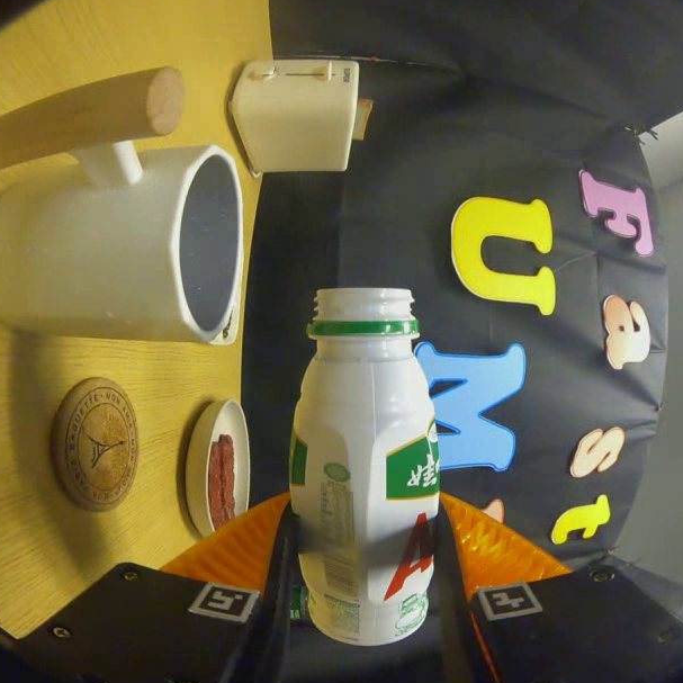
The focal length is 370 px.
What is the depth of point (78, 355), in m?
0.151
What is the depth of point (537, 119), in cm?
69.6
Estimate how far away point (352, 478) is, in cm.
10.2
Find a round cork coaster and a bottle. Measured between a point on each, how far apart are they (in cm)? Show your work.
Round cork coaster: at (95, 427), depth ≈ 15.8 cm
Bottle: at (365, 477), depth ≈ 10.2 cm
Gap in the image plane ≈ 14.9 cm
Depth gap = 15.8 − 10.2 = 5.6 cm
Straight-line distance = √(gap in the image plane² + depth gap²) = √(14.9² + 5.6²) = 15.9 cm
